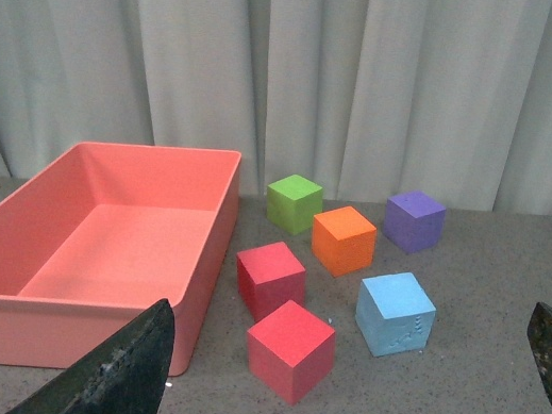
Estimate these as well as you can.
**Should the camera swing right or left to carry the plain blue block at pixel [396, 311] away from the centre of the view?
1. right
2. left**
2

**Is it true that the plain blue block at pixel [396, 311] is anywhere but the right half of the image?
1. yes
2. no**
2

**Plotting raw top-origin pixel (x, y) centers on a standard y-up chart, which point sits nearer the chart's bottom, the plain blue block at pixel [396, 311] or the orange block at pixel [344, 236]?
1. the orange block
2. the plain blue block**
1

